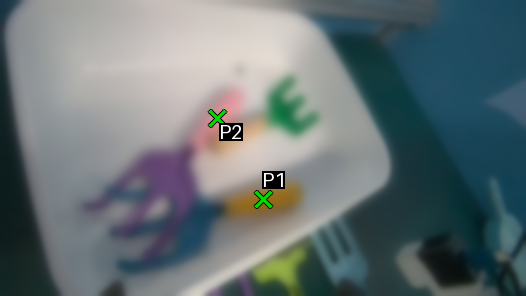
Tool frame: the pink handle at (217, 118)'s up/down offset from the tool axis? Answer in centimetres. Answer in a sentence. On the wrist cam picture, the pink handle at (217, 118) is away from where the fingers aim, vertically, by 0.9 cm up.
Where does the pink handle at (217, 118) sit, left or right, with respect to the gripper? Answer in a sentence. For alignment with the pink handle at (217, 118), the direction of travel is left.
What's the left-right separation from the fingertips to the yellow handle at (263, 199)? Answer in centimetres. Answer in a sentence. The horizontal offset in the image from the tool tip to the yellow handle at (263, 199) is 3.4 cm to the right.
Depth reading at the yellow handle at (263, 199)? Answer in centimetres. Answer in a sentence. The distance between the lens and the yellow handle at (263, 199) is 23.4 cm.
